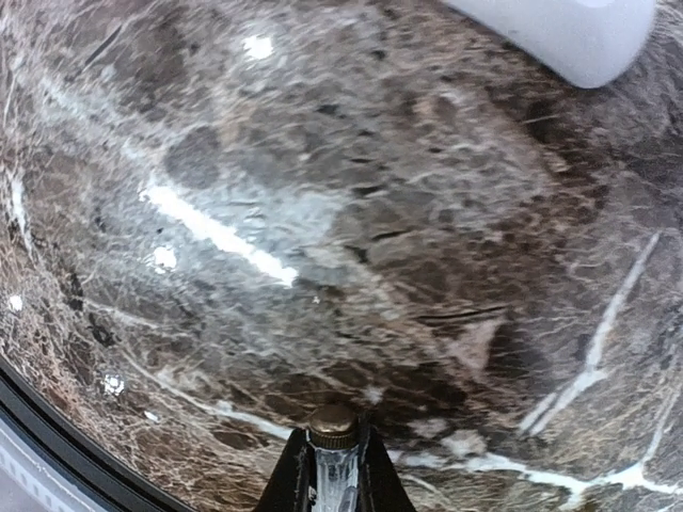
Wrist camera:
<question>Where along the depth axis is the point at <142, 176>, counting from the camera, in inches?</question>
<answer>Approx. 3.4 inches.</answer>
<question>Camera distance of the point at <537, 124>, in inches?</question>
<answer>Approx. 2.8 inches.</answer>
<question>camera to the point at <379, 252> distance pls
Answer in inches.</question>
<answer>Approx. 3.3 inches.</answer>
<question>Estimate depth: the point at <183, 254>. Answer in inches.</question>
<answer>Approx. 3.6 inches.</answer>
<question>Camera-to-point at <423, 409> range, in inches?</question>
<answer>Approx. 3.7 inches.</answer>
<question>Along the viewing direction, how far away is the point at <141, 98>, in inches?</question>
<answer>Approx. 3.2 inches.</answer>
<question>Give the depth of the point at <632, 194> relative to the camera. Answer in inches.</question>
<answer>Approx. 2.8 inches.</answer>
